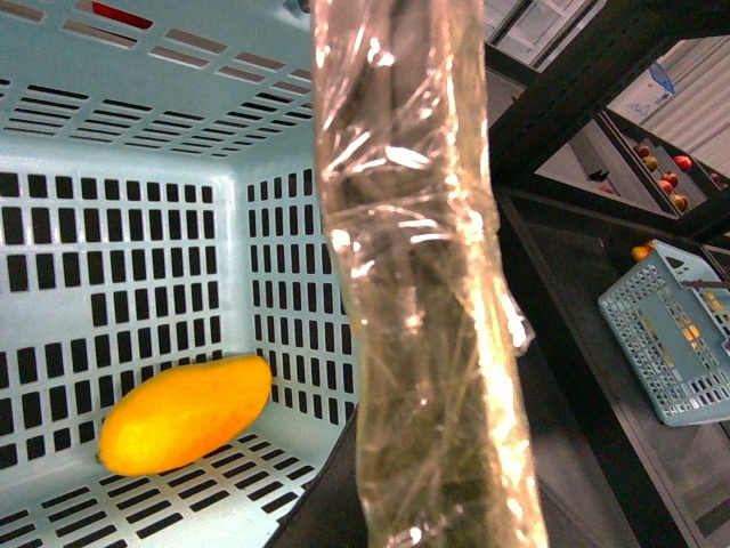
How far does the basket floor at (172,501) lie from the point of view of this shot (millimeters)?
I'd estimate 260 mm.

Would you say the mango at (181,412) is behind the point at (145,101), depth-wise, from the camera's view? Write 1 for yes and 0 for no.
1

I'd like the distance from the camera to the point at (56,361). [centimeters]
Maybe 26.9 cm.

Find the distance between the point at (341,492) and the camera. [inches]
Close to 2.5 in.

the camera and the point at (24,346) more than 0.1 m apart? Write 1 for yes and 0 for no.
1

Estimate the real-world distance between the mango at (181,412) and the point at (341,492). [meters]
I'd say 0.249 m.

